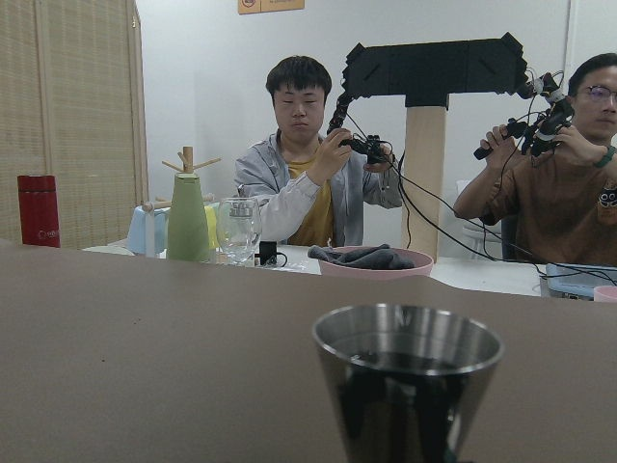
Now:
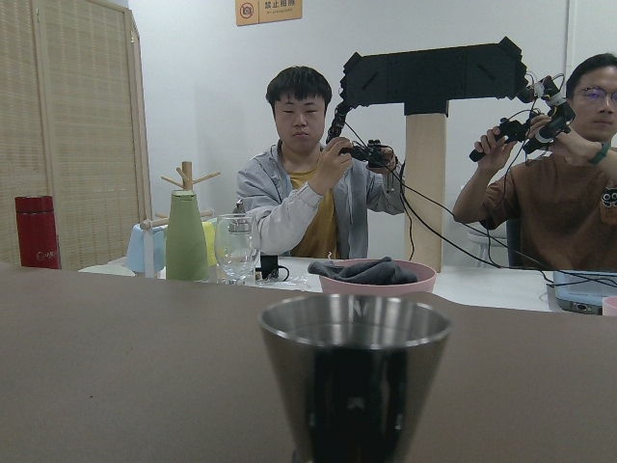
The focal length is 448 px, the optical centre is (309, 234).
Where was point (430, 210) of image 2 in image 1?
[428, 202]
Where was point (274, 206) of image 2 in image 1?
[272, 195]
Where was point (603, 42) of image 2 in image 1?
[605, 42]
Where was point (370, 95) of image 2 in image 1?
[372, 86]
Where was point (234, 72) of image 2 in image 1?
[235, 61]
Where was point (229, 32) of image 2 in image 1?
[231, 20]
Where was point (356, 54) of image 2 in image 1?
[359, 45]
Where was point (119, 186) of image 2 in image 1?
[117, 171]
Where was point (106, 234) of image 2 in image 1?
[104, 219]
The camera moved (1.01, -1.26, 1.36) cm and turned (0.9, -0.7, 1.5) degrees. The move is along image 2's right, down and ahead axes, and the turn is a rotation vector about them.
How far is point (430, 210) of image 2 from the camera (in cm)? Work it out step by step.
In image 1: (428, 202)
Lens distortion: small
Without the rotation = (428, 202) rotated by (-0.9, 0.7, -1.5) degrees = (433, 206)
Shift in y = 206 - 210 = -4 px, too small to triangulate
Depth by eye ≈ 111.6 cm
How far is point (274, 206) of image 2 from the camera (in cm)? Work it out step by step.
In image 1: (272, 195)
Lens distortion: small
Without the rotation = (272, 195) rotated by (-0.9, 0.7, -1.5) degrees = (277, 203)
Shift in x = 277 - 274 = 3 px, too small to triangulate
Depth by eye ≈ 129.0 cm
